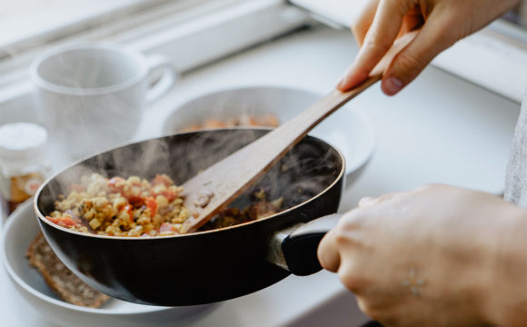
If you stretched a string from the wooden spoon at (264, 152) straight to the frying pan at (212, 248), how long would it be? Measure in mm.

Approximately 112 mm.

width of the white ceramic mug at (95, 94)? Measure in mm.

Approximately 120 mm.

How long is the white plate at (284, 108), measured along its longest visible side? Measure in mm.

Approximately 180 mm.

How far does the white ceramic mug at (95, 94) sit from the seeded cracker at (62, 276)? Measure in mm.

Approximately 154 mm.

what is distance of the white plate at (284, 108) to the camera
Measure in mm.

Approximately 845 mm.

